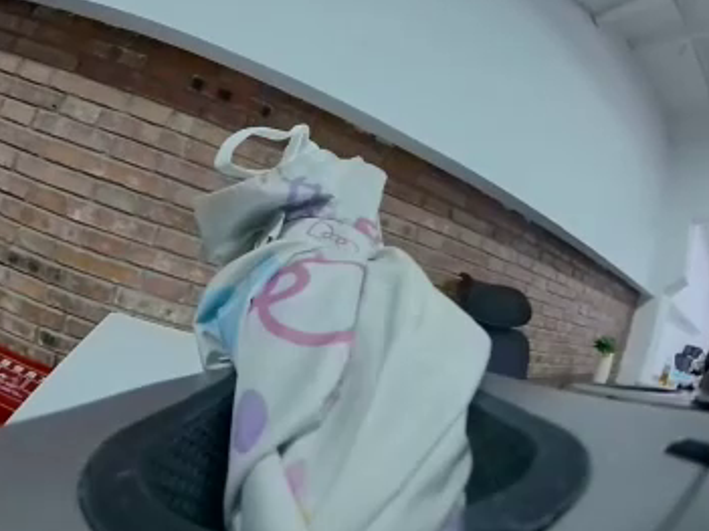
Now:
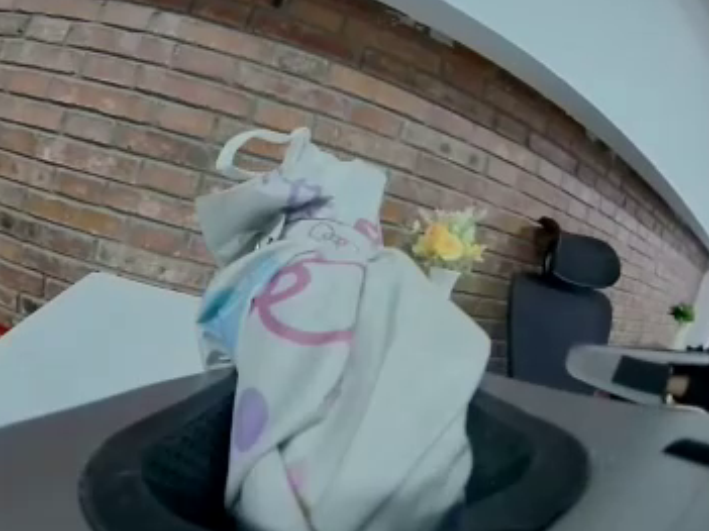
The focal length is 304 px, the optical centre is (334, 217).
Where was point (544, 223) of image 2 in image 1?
[463, 277]
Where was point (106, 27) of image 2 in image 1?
[132, 118]
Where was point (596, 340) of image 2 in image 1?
[514, 368]
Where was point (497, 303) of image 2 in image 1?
hidden
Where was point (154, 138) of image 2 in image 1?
[169, 211]
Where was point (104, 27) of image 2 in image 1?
[130, 117]
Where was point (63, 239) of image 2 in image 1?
[87, 284]
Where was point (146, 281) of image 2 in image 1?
[155, 321]
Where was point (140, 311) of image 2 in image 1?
[157, 343]
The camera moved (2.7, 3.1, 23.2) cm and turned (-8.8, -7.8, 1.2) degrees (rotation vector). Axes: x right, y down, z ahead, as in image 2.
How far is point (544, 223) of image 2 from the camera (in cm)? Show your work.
Match in image 1: (463, 277)
Lens distortion: too large to triangulate
Depth by eye: about 70.7 cm
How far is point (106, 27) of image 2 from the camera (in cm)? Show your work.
Match in image 1: (132, 118)
Lens distortion: too large to triangulate
Depth by eye: about 46.9 cm
